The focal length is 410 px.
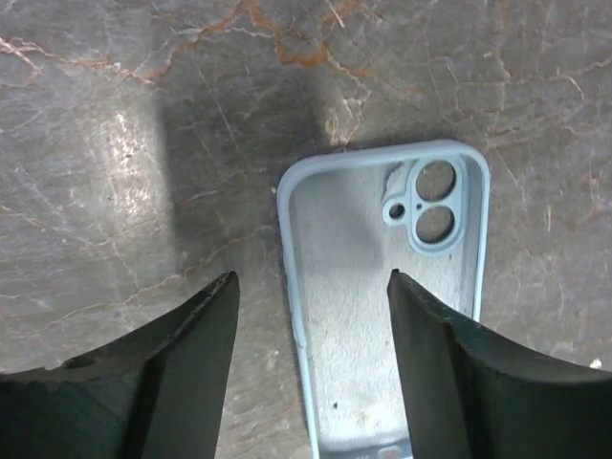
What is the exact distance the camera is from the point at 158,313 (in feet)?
0.512

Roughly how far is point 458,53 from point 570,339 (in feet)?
0.513

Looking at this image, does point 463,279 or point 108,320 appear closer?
point 108,320

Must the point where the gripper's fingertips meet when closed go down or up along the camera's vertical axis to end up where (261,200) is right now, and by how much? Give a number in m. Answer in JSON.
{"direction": "up", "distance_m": 0.029}

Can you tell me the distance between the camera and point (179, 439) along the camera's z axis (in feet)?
0.273

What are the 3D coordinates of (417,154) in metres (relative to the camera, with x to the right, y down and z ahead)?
(0.040, -0.027, 0.147)

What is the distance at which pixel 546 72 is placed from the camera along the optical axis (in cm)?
14.5

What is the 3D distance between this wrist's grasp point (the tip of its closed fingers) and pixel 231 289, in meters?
0.031

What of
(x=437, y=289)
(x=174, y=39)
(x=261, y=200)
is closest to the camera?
(x=174, y=39)

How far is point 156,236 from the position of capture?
144 mm

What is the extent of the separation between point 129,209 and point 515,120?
0.141 m

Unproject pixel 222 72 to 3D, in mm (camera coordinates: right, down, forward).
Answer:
(-26, -48, 127)

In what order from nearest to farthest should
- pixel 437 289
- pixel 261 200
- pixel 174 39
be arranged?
pixel 174 39, pixel 261 200, pixel 437 289

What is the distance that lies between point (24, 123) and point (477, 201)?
0.157 meters

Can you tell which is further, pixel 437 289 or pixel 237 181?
pixel 437 289

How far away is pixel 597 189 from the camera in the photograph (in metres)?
0.170

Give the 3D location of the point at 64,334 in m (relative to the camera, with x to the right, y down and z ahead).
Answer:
(-0.088, 0.038, 0.153)

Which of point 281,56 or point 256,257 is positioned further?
point 256,257

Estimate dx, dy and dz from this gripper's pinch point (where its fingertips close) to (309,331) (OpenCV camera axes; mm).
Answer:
(-2, 23, 22)

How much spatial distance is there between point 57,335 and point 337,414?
12.3 centimetres

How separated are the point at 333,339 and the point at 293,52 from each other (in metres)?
0.114

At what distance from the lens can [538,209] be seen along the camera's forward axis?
168 mm

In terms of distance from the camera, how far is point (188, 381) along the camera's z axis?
0.089 metres

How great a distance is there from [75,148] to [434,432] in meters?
0.128

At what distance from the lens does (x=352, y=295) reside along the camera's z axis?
0.169 meters

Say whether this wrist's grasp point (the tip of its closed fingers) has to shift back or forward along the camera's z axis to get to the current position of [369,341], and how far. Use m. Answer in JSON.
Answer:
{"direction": "forward", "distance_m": 0.030}

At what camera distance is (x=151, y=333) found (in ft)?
0.298
